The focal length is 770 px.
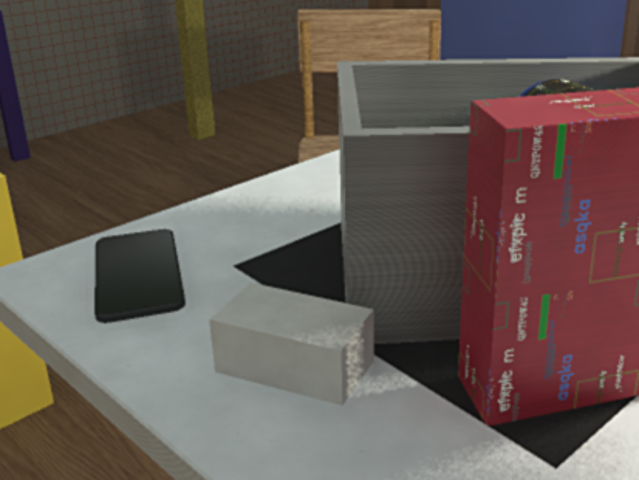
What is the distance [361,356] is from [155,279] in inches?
8.66

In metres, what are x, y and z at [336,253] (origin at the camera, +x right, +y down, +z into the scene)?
(0.016, 0.012, 0.731)

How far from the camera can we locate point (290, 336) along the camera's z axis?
0.54 metres

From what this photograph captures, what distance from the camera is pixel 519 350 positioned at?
485mm

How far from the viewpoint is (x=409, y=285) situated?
0.57 metres

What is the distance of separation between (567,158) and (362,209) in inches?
6.45

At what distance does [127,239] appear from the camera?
29.80 inches

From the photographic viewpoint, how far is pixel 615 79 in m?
0.69

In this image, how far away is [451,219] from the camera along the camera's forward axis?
0.55m

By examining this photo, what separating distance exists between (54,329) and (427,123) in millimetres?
360

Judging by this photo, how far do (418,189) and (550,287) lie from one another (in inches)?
4.77

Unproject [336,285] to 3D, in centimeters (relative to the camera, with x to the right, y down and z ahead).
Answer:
(1.5, 4.0, 67.9)

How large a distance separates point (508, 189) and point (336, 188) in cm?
44.6

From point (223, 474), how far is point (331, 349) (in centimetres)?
10.0

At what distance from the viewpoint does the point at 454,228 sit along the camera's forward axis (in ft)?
1.82

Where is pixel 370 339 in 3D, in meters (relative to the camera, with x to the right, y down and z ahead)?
(0.037, 0.072, 0.566)

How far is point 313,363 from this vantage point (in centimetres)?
53.3

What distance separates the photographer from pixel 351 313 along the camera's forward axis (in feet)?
1.83
